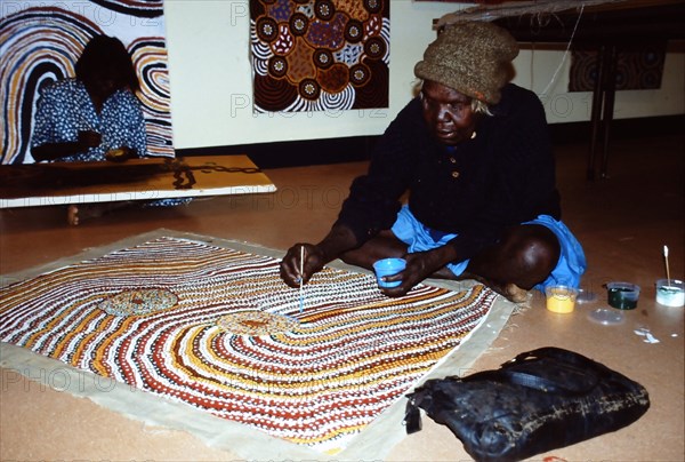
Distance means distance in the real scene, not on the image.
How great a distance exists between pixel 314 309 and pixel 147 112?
8.28 feet

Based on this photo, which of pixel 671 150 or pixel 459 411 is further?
pixel 671 150

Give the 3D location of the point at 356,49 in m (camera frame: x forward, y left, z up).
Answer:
(4.25, -0.10, 1.32)

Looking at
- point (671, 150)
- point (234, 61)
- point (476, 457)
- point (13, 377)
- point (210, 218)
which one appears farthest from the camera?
point (671, 150)

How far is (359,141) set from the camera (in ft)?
14.9

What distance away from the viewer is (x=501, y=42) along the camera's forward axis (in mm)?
1463

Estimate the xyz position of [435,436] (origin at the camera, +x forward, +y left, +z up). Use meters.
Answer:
(1.16, -0.18, -0.41)

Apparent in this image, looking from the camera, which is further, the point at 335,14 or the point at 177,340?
the point at 335,14

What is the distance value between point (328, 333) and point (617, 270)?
118 centimetres

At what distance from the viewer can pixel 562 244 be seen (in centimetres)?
179

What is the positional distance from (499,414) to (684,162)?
421 cm

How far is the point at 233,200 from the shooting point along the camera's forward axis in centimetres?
325

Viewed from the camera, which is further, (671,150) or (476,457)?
(671,150)

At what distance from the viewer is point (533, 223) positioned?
1767 millimetres

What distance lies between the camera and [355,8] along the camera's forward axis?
4168 millimetres

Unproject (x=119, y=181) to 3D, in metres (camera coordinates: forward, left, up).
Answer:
(2.61, 1.00, 0.22)

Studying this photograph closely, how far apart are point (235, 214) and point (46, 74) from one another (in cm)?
161

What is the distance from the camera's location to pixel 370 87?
4.38 m

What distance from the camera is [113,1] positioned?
11.6 ft

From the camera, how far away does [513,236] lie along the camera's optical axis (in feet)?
5.67

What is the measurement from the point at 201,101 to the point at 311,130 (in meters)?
0.83

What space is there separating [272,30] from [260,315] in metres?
2.76

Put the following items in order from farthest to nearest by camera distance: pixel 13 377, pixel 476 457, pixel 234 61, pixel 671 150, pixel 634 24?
pixel 671 150 > pixel 234 61 > pixel 634 24 > pixel 13 377 > pixel 476 457
